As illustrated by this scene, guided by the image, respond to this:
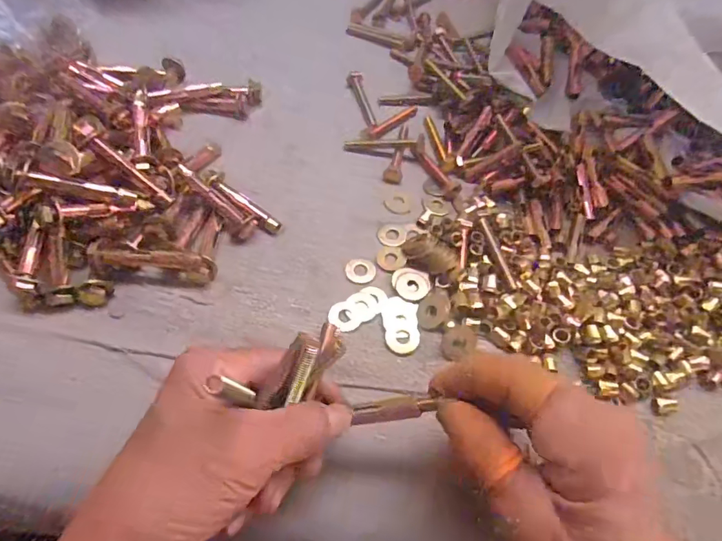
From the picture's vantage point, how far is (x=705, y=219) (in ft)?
1.106

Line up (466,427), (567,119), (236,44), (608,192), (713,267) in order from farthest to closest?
(236,44) > (567,119) > (608,192) > (713,267) > (466,427)

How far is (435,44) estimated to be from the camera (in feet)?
1.450

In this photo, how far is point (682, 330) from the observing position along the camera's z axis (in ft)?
0.966

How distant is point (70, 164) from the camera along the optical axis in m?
0.274

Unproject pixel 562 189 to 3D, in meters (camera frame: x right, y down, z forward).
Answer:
(0.149, -0.060, 0.354)

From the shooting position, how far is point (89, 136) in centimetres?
28.4

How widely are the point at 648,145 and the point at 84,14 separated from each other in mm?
489

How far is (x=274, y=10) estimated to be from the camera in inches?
18.36

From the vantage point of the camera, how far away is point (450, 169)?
14.53 inches

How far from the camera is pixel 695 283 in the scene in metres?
0.309

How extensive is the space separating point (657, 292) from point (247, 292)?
263mm

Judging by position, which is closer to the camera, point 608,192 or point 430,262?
point 430,262

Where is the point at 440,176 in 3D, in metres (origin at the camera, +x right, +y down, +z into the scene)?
(0.061, -0.072, 0.365)

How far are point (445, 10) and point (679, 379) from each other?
393 mm

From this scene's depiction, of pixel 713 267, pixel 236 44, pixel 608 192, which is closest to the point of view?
pixel 713 267

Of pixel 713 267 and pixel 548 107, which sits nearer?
pixel 713 267

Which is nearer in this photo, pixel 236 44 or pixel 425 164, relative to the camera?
pixel 425 164

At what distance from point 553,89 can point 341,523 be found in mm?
364

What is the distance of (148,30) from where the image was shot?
16.80 inches

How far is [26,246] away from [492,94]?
335 millimetres

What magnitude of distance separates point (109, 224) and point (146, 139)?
2.82 inches

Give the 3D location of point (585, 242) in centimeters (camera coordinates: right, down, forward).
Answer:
(15.8, -2.0, 33.6)
